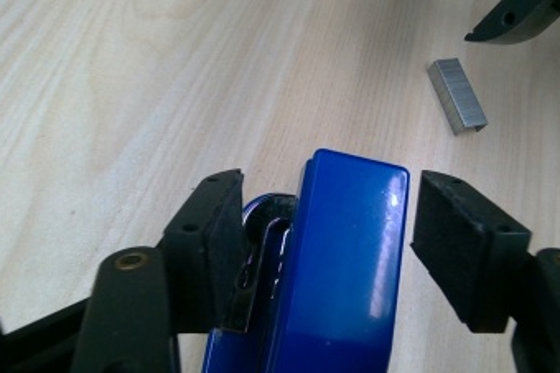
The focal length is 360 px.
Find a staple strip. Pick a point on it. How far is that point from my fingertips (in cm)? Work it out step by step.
Where the fingertips would meet: at (340, 204), depth ≈ 11.2 cm
Staple strip: at (457, 94), depth ≈ 15.9 cm
Forward = object depth - fingertip depth = 15.9 - 11.2 = 4.7 cm
Right of the fingertips ≈ 5.6 cm
Down from the fingertips ≈ -4.8 cm
Straight-line distance = √(forward² + right² + down²) = √(4.7² + 5.6² + (-4.8)²) = 8.7 cm
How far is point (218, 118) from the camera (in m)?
0.145
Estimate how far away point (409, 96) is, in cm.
16.4
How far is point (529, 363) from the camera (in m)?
0.062
